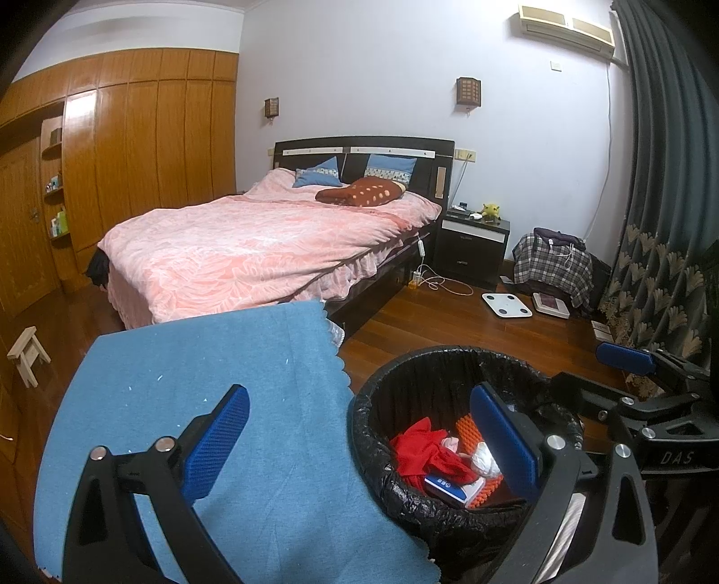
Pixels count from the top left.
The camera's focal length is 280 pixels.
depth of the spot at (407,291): 176 cm
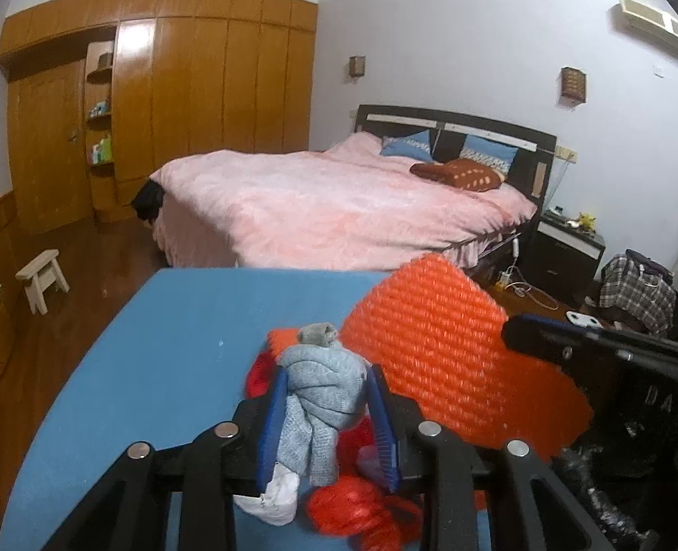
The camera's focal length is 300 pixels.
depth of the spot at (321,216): 75 cm
